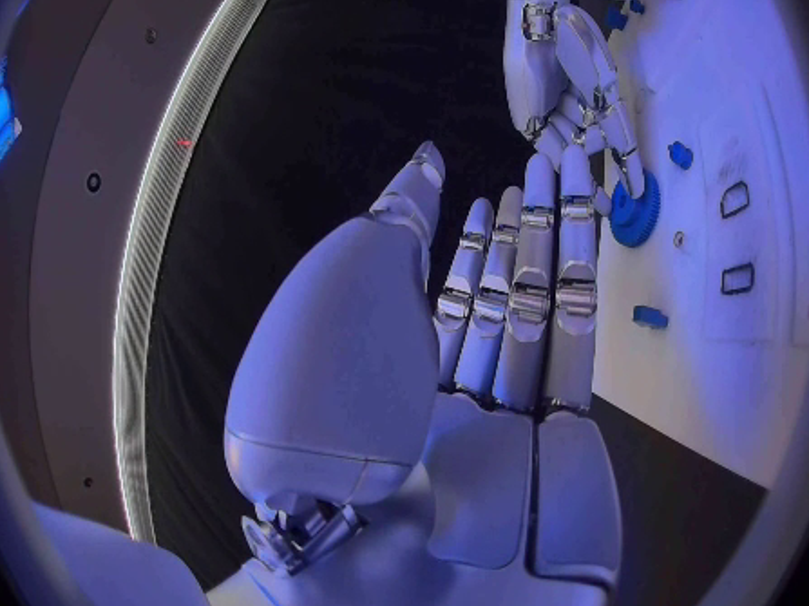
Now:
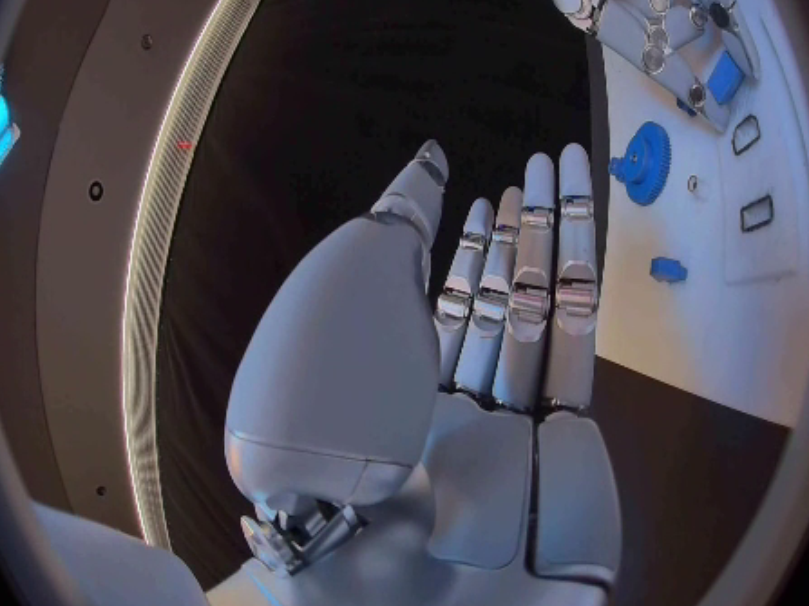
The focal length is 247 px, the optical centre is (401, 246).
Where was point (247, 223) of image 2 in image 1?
[243, 225]
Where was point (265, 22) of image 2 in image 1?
[269, 24]
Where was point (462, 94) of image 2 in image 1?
[461, 113]
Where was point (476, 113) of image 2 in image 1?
[474, 133]
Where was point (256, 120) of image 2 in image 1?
[256, 122]
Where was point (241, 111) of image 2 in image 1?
[242, 111]
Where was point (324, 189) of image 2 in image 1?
[321, 198]
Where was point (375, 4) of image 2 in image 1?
[379, 15]
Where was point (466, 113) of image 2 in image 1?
[464, 132]
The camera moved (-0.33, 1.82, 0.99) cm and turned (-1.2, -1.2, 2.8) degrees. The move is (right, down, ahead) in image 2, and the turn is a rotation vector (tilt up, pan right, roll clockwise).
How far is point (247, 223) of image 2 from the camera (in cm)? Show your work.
Match in image 1: (243, 225)
Lens distortion: too large to triangulate
Estimated depth ≈ 84.1 cm
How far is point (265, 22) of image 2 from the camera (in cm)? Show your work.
Match in image 1: (269, 24)
Lens distortion: too large to triangulate
Estimated depth ≈ 103.5 cm
